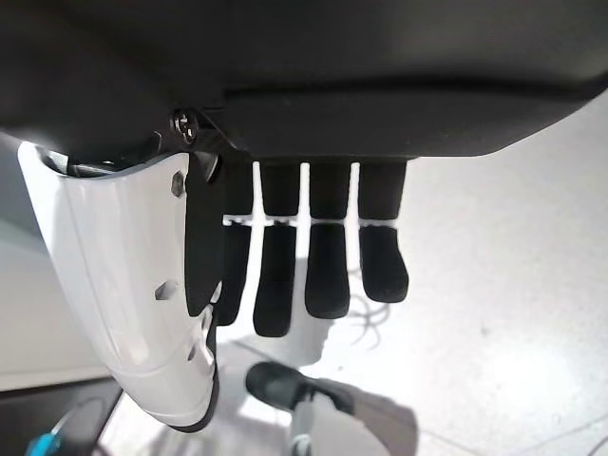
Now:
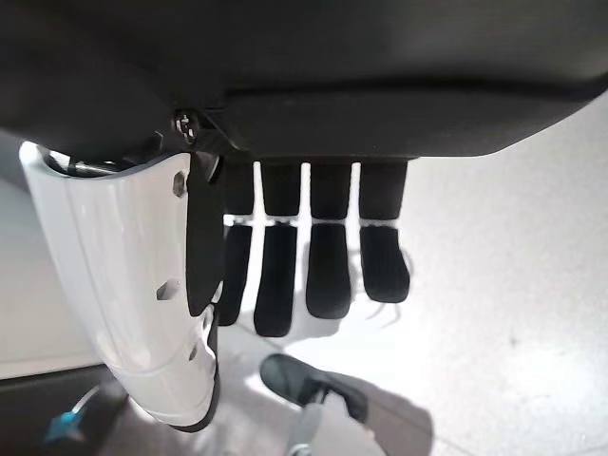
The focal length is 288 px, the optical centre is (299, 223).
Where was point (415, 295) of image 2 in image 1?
[488, 275]
